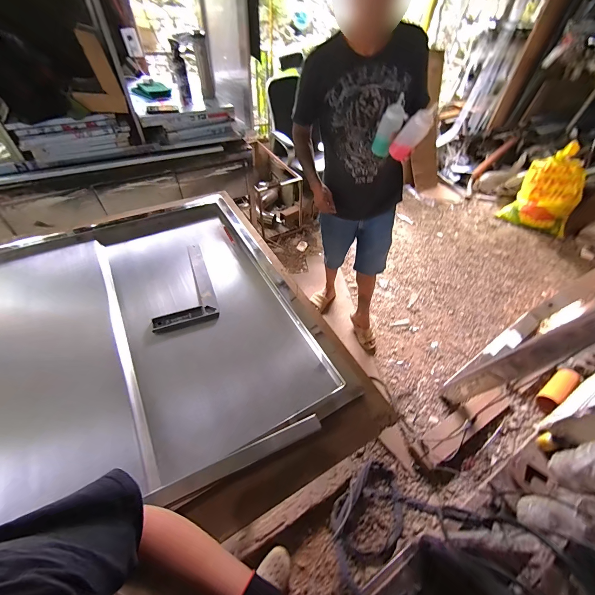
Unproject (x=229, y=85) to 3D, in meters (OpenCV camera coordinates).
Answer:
(-0.476, -1.479, 1.950)

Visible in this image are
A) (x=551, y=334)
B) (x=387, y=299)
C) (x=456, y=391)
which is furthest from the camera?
(x=387, y=299)

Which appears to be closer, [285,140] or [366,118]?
[366,118]

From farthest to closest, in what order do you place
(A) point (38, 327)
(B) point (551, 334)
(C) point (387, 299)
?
(C) point (387, 299), (B) point (551, 334), (A) point (38, 327)

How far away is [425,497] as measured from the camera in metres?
1.263

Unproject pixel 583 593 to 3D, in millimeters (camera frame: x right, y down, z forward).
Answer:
(482, 499, 472)

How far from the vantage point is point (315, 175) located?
4.053 ft

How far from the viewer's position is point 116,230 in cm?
102.3

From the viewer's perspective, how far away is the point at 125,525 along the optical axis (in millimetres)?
298

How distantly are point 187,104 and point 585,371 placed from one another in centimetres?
278.7

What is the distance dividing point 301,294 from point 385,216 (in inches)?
27.67

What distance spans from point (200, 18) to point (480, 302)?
2.656m

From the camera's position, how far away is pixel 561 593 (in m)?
0.474

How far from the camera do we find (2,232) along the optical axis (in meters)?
1.272

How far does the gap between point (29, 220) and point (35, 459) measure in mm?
1184

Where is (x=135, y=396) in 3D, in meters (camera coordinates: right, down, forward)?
(-0.372, 0.228, 0.643)

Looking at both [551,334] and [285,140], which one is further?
[285,140]

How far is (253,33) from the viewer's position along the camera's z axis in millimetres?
1417

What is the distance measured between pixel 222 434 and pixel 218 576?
28.6 centimetres

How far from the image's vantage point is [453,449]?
1.341 metres

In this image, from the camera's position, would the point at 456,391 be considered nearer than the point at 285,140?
Yes

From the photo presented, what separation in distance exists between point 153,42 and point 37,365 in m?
2.089

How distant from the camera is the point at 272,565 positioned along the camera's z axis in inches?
41.26
